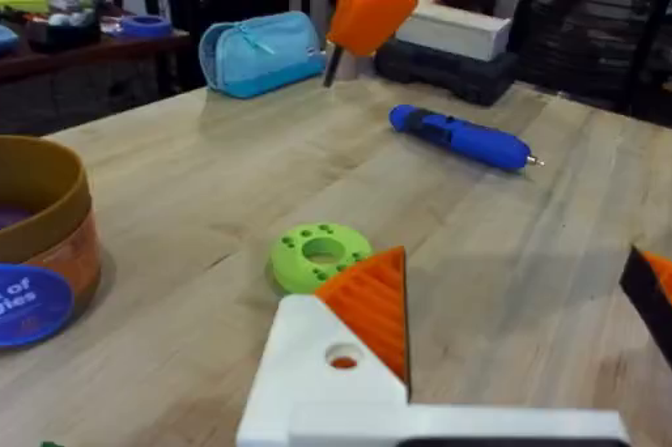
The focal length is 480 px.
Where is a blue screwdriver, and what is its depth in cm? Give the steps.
Location: (463, 135)
Endpoints: (457, 154), (467, 120)
Span in the image = √((467 − 457)² + (154 − 120)²) = 35 px
Physical span ≈ 4.9 cm
Depth = focal length × physical span / span in the image = 480 × 4.9 / 35 = 67.2 cm
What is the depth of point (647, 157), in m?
0.748
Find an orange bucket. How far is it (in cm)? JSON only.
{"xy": [29, 262], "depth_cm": 28.8}
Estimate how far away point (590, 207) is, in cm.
59.2
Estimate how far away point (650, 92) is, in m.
1.638
